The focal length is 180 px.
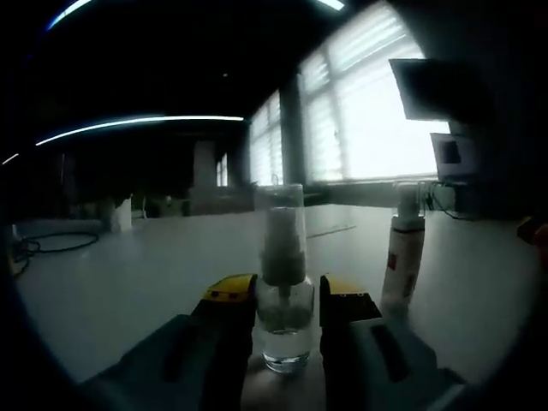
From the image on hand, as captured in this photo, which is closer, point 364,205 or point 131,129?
point 364,205

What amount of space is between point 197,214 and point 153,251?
0.704 m

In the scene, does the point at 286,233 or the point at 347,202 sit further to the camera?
the point at 347,202

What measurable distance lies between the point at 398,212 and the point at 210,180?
433.1 cm

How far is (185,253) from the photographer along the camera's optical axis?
33.2 cm

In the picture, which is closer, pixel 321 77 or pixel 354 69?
pixel 354 69

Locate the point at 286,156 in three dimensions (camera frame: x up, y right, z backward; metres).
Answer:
(0.618, 0.111, -2.684)

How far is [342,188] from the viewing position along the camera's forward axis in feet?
5.662

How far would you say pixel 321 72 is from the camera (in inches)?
69.02

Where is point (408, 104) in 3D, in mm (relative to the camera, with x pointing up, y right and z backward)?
(436, 611, -612)

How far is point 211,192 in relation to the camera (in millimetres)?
1068

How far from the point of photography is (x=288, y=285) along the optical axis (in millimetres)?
88

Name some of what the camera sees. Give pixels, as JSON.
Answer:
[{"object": "clear bottle", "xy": [284, 329]}, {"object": "pale counter", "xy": [129, 283]}]

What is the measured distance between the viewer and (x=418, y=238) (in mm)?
117

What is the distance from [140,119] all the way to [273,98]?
2.598 metres

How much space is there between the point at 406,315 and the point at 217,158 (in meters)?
4.407

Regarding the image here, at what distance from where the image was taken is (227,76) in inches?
94.16

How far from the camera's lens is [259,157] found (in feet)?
11.819
